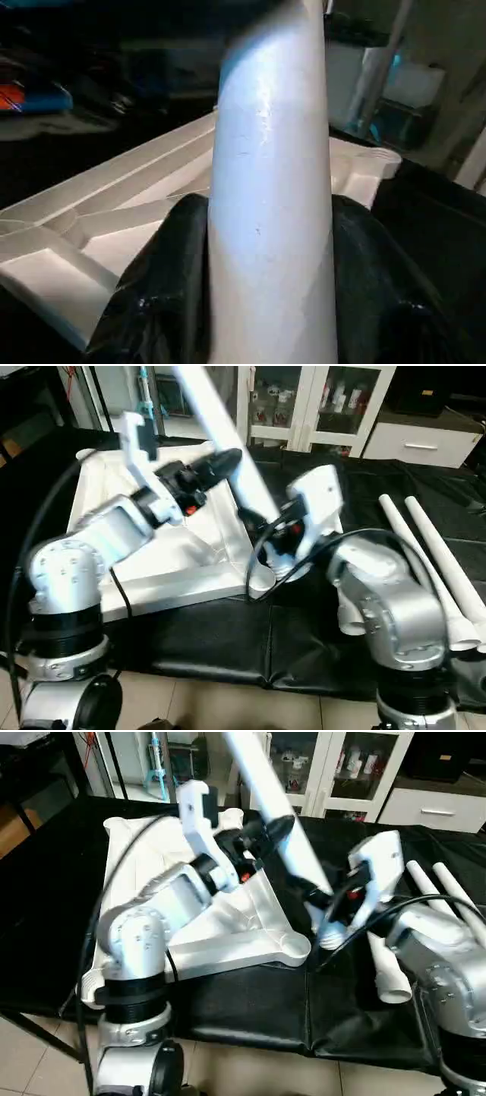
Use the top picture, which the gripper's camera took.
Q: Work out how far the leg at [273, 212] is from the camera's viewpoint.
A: 8.1 centimetres
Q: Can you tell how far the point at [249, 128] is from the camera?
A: 9.0 centimetres
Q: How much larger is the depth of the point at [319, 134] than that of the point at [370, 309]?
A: 2.8 centimetres
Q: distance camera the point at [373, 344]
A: 6.3 centimetres
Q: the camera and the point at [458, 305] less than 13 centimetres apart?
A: No
